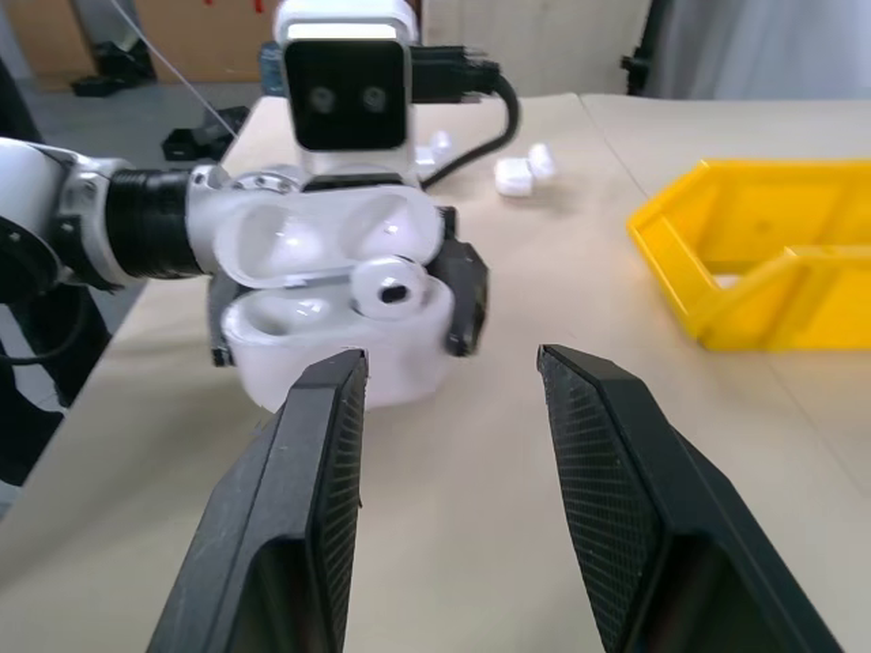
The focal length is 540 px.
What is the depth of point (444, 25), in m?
0.976
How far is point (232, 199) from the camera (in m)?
0.255
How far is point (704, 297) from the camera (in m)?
0.320
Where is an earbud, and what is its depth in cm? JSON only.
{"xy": [388, 285], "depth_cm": 14.3}
